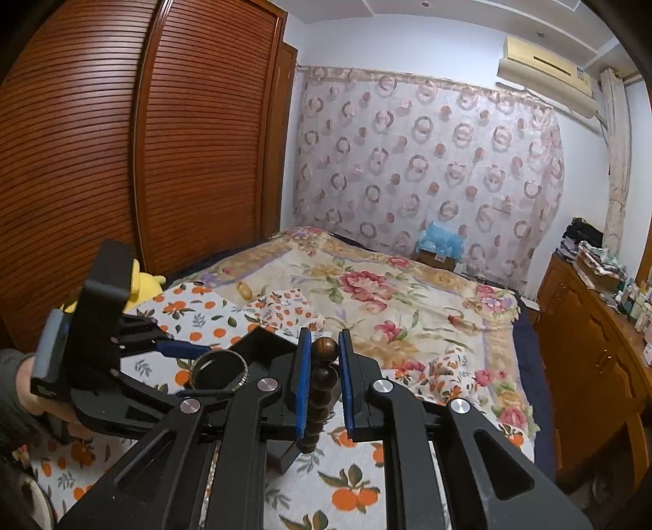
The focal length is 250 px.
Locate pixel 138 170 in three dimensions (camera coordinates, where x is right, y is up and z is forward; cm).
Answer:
(-66.4, 37.2, 65.3)

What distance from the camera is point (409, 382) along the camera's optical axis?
2.019 feet

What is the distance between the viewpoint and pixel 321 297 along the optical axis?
0.994 metres

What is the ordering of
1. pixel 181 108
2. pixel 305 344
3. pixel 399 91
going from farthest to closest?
pixel 399 91 → pixel 181 108 → pixel 305 344

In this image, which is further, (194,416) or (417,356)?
(417,356)

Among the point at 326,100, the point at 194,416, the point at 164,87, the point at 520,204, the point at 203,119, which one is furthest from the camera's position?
the point at 326,100

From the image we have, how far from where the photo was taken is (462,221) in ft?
5.698

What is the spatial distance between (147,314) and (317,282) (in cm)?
78.9

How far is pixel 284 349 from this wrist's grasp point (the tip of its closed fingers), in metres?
0.184

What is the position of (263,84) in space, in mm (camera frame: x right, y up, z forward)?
(-318, 994, 1001)

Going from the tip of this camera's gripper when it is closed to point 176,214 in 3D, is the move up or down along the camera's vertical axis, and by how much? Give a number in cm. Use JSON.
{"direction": "up", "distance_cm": 28.7}

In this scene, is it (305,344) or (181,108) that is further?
(181,108)

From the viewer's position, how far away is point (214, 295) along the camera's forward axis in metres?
0.446

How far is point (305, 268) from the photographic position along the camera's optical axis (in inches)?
47.52

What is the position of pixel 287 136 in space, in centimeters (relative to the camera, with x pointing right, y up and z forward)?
(-34.3, 127.2, 203.8)

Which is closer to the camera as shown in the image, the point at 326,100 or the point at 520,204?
the point at 520,204

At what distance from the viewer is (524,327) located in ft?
2.922

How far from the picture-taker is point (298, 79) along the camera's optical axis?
1.806m

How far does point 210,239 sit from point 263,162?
0.511 metres

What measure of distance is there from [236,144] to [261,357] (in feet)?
3.573

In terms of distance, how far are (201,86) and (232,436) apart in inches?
45.54

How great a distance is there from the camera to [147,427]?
0.346 ft

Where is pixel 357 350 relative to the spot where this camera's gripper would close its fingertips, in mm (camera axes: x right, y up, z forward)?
(97, -193, 607)

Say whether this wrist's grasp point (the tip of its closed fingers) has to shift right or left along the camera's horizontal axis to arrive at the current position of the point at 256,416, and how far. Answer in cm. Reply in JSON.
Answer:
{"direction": "left", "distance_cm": 2.1}

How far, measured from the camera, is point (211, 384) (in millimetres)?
245

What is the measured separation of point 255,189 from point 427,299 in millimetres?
1047

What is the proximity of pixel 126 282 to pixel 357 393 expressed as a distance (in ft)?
0.418
